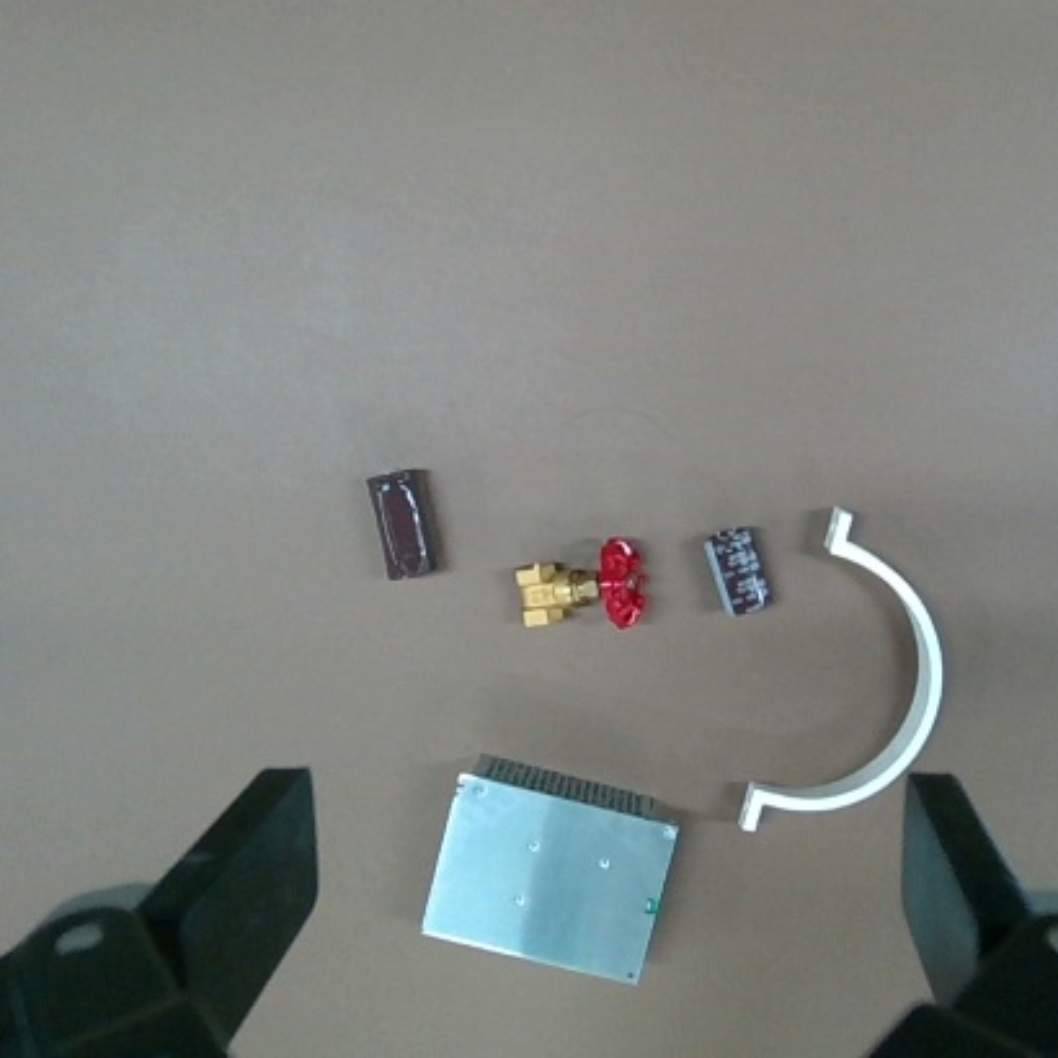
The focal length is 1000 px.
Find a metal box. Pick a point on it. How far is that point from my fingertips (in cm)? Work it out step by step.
Where the fingertips would meet: at (608, 828), depth ~ 16.4 cm
Metal box: at (550, 870), depth ~ 57.3 cm
Ahead = object depth - fingertip depth = 57.3 - 16.4 = 40.9 cm
Right of the fingertips ~ -5.9 cm
Down from the fingertips ~ 18.0 cm
Total distance = sqrt(ahead**2 + right**2 + down**2) = sqrt(40.9**2 + (-5.9)**2 + 18.0**2) = 45.1 cm
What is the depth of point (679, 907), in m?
0.615
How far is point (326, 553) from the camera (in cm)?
60.3
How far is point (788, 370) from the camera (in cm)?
60.6
